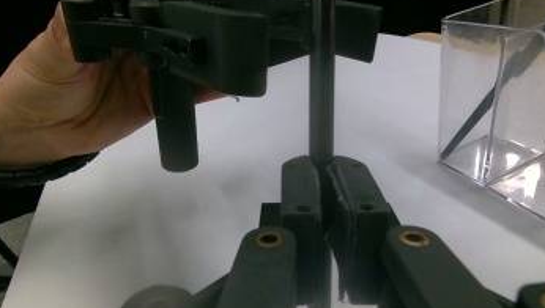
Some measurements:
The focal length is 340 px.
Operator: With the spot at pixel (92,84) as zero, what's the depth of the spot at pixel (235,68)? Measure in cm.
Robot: -9.4 centimeters.
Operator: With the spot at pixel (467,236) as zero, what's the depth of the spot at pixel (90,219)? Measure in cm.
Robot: 9.6 centimeters.
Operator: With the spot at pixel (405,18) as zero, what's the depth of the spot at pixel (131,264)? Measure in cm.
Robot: -84.6 centimeters.
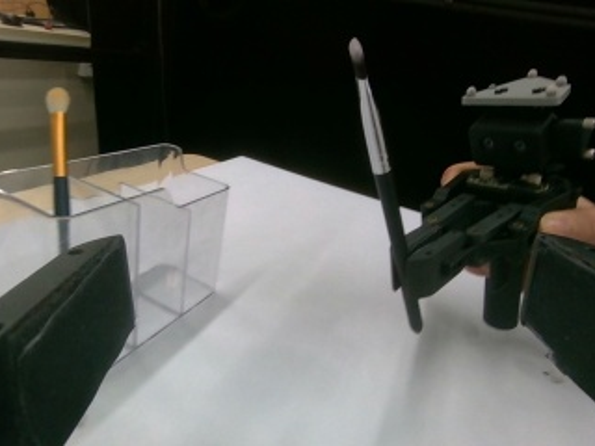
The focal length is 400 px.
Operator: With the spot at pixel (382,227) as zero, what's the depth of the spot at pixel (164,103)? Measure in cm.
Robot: 91.8 centimeters.
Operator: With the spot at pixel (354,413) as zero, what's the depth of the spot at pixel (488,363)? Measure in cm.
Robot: 6.5 centimeters.
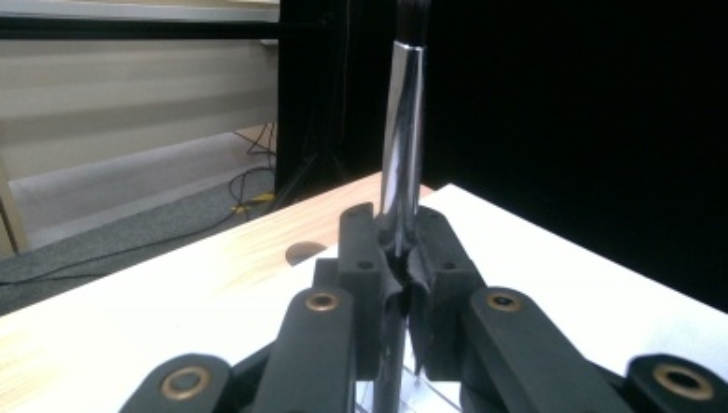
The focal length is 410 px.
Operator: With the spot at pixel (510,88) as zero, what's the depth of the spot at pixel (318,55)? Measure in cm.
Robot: 18.8 centimeters.
